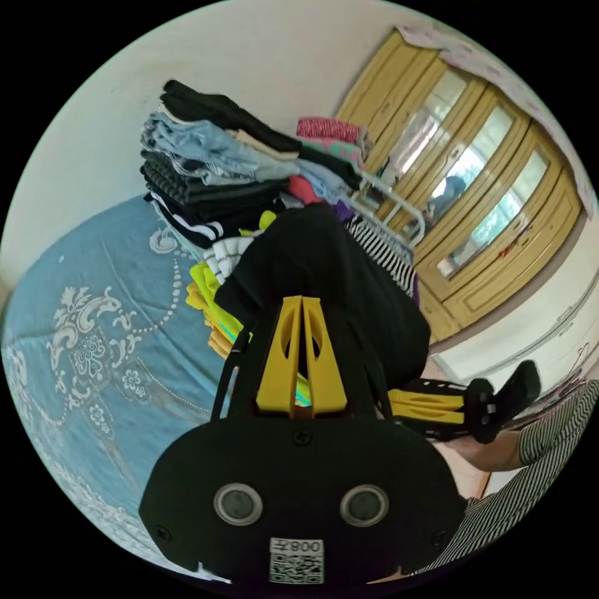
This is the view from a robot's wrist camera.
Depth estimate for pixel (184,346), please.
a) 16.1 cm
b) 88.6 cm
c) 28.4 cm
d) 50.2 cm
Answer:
c
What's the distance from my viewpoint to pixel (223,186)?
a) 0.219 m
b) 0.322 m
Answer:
b
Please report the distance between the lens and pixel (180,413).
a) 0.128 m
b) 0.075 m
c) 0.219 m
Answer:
c
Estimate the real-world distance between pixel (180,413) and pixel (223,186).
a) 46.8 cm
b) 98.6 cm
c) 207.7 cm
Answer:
a
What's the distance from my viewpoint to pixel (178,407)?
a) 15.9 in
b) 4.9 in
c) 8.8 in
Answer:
c
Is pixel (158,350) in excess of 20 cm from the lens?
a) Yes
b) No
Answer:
a
